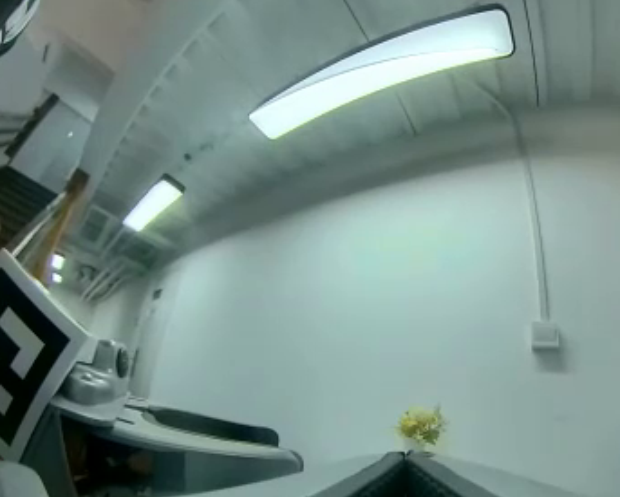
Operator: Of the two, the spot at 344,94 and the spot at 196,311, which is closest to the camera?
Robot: The spot at 344,94.
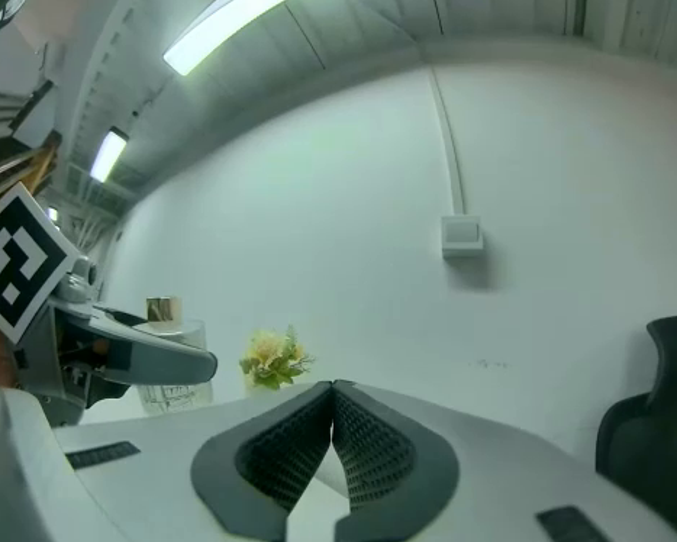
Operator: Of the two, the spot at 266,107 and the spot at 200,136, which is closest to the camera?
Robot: The spot at 266,107.
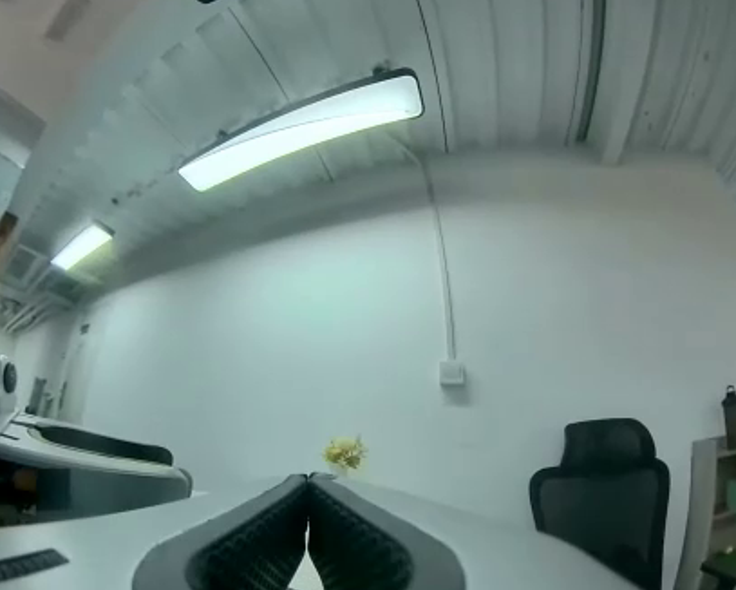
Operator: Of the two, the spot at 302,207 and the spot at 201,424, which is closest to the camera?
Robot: The spot at 201,424.
